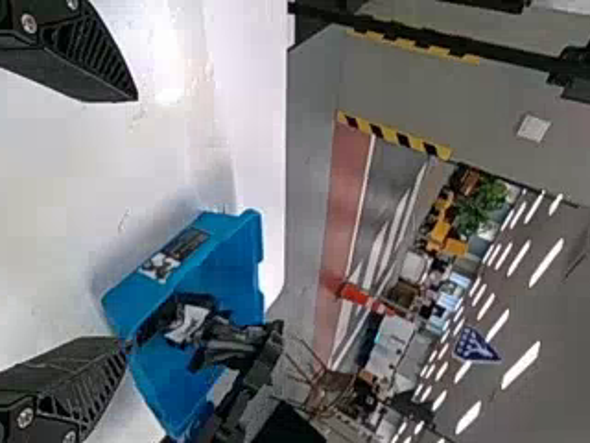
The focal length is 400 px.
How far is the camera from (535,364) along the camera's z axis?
196.17 inches

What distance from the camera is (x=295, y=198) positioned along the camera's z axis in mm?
2828

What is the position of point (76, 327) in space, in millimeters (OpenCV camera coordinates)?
(-238, 115, 423)

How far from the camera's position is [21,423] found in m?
0.110

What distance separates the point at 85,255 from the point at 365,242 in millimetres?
5066

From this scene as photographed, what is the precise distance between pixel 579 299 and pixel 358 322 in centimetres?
346.8

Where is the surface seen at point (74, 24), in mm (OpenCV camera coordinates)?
(-73, -66, 129)

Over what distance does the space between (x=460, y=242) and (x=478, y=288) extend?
1.135m

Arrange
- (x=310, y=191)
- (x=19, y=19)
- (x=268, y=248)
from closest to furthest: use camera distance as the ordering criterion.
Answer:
(x=19, y=19) → (x=268, y=248) → (x=310, y=191)

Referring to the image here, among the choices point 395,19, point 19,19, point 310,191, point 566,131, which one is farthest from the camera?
point 310,191

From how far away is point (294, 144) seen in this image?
246.2 centimetres

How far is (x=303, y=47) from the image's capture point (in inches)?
82.25

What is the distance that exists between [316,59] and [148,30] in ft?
6.733

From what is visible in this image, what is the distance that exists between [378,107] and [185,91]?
235.1cm

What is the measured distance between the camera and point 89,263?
1.333ft

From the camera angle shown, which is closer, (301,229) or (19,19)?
(19,19)

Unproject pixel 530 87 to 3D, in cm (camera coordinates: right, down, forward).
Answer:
(120.1, -68.7, 206.8)

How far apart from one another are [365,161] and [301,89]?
69.49 inches

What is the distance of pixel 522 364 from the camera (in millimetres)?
5301

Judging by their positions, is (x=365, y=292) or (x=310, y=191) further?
(x=365, y=292)

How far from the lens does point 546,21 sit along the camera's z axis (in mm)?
2270

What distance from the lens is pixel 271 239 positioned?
78.9cm

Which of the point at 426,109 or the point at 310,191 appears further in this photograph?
the point at 310,191
